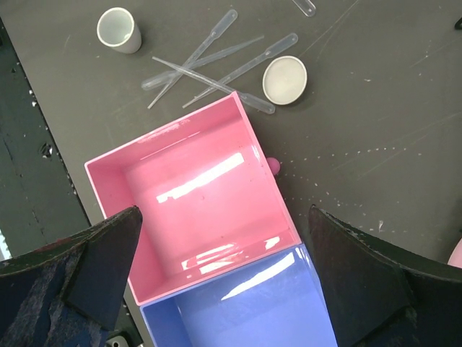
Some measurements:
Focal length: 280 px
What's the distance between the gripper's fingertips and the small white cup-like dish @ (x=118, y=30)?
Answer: Straight-line range from the fingertips to the small white cup-like dish @ (x=118, y=30): 303 mm.
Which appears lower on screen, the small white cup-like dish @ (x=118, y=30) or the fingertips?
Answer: The fingertips are lower in the photo.
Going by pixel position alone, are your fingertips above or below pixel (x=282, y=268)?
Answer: In the photo, the fingertips are above pixel (x=282, y=268).
